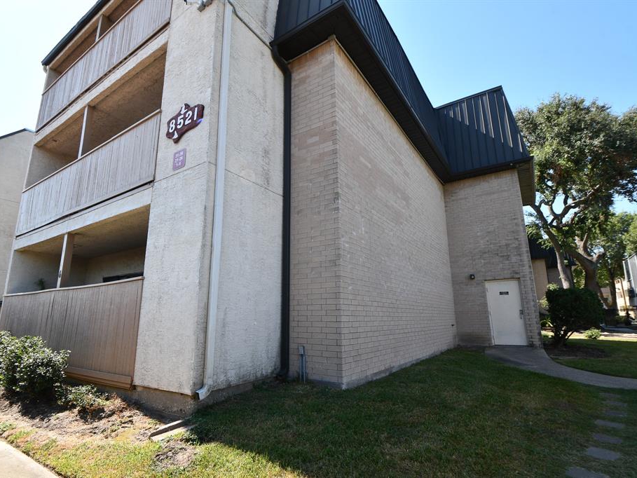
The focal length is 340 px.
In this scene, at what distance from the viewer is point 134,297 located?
5.30 m

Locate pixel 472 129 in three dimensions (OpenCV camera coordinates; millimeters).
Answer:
(5717, -4077, 12807)

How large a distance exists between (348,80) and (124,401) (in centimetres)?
690

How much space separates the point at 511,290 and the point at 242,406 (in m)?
10.5

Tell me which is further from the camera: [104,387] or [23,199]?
[23,199]

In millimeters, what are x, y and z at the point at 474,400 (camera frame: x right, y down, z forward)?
(2275, 2370, 5051)

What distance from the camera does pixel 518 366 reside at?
8.23 metres

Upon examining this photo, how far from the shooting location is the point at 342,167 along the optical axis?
20.0ft

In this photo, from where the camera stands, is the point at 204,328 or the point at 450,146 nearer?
the point at 204,328

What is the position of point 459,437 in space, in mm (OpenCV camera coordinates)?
(1488, 2107, 3645)

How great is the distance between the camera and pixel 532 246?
78.0 ft

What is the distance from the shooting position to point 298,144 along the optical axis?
657 cm

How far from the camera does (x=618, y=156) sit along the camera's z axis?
1790cm

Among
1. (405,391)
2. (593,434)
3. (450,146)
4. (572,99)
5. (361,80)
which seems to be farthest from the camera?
(572,99)

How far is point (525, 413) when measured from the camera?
15.2 feet

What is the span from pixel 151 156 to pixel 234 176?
1.84 meters

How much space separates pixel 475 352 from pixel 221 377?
27.0 feet

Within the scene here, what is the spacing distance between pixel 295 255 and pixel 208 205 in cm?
190

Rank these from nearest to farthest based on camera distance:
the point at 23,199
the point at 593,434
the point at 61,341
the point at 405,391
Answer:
1. the point at 593,434
2. the point at 405,391
3. the point at 61,341
4. the point at 23,199

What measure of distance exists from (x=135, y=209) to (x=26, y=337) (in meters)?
3.42

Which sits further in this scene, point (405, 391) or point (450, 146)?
point (450, 146)

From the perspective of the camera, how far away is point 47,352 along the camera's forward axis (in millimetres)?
5269

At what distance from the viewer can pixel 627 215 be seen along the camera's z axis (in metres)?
39.3
